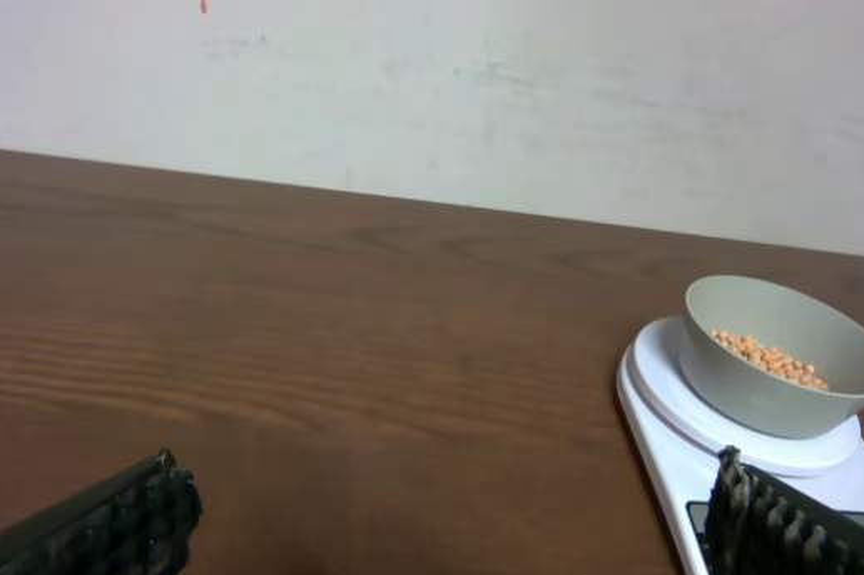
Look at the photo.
How far does the hand need to go straight ahead to be even with the scale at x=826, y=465 (cm)? A rough figure will do.
16 cm
Is the scale to the gripper's left or to its right?
right
